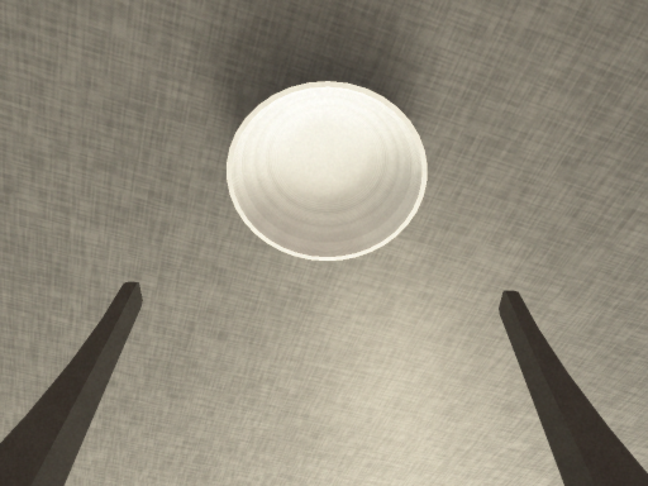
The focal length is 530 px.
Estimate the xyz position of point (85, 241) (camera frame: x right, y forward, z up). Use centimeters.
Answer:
(-16.7, 37.2, 0.1)

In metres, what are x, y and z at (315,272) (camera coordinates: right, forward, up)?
(-0.006, 0.386, -0.022)

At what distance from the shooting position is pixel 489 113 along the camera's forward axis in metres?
0.32

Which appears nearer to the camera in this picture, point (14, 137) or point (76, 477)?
point (14, 137)

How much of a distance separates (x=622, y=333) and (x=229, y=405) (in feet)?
1.08

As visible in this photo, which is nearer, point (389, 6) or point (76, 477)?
point (389, 6)

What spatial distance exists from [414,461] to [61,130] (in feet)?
1.38

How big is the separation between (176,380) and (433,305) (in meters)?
0.23

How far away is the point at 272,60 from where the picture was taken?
30.0 cm

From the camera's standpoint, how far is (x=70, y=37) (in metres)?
0.29

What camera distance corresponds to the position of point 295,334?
1.383 ft

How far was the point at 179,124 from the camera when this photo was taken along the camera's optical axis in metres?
0.32

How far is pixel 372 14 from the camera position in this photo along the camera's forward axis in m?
0.28

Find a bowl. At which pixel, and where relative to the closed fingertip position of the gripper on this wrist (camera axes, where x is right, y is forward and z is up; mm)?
[327, 171], offset (3, 178, 60)

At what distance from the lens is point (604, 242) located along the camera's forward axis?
368 mm

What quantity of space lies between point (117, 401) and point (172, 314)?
0.12 m

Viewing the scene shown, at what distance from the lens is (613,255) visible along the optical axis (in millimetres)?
374

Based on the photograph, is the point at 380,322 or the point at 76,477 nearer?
the point at 380,322
